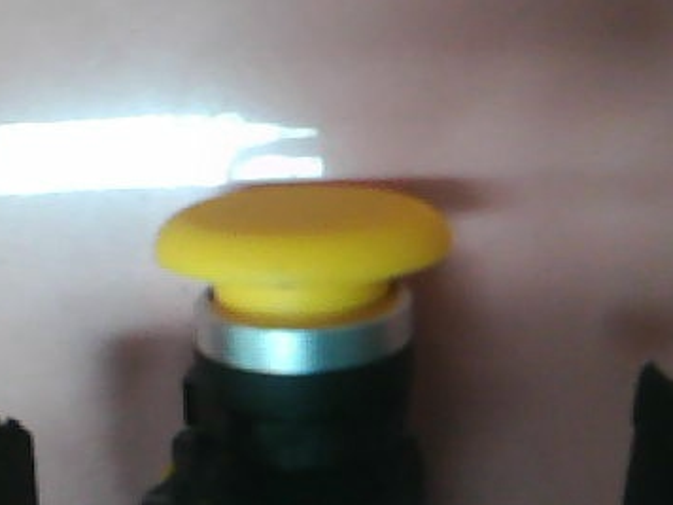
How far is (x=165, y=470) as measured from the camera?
0.15m

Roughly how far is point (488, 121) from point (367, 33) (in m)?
0.02

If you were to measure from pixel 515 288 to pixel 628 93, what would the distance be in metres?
0.03

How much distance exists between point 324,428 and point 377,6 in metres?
0.06

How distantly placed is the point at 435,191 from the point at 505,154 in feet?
0.04

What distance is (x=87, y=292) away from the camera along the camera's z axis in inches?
5.80

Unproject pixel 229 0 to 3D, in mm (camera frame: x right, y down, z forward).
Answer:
(-16, -38, 139)

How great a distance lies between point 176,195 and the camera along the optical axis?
14.4cm

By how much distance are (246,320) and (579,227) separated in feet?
0.19

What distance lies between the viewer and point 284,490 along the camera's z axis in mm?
121

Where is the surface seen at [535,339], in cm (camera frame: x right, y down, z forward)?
(3.1, 1.3, 14.7)

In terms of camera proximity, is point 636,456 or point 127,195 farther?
point 127,195

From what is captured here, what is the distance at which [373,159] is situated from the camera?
5.62 inches

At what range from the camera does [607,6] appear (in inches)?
5.42

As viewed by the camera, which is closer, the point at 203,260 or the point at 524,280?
the point at 203,260

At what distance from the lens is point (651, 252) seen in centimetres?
14.4

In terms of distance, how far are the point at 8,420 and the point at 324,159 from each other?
2.35 inches

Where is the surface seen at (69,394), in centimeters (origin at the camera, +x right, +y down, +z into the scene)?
(-4.3, 2.3, 15.0)

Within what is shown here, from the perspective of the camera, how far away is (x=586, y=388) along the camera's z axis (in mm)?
147

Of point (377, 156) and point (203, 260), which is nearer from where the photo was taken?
point (203, 260)

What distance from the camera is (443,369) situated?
0.15 m
